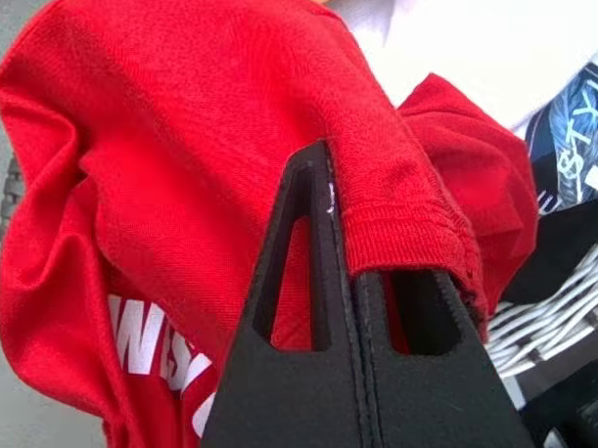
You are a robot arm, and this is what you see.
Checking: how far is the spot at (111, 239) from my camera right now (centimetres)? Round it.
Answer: 18
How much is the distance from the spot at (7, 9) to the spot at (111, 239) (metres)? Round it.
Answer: 0.44
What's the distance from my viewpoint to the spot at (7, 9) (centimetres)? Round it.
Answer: 52
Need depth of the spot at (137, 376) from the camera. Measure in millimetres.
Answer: 209
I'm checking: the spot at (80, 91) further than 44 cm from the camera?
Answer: No.
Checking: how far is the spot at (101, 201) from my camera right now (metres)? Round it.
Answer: 0.18
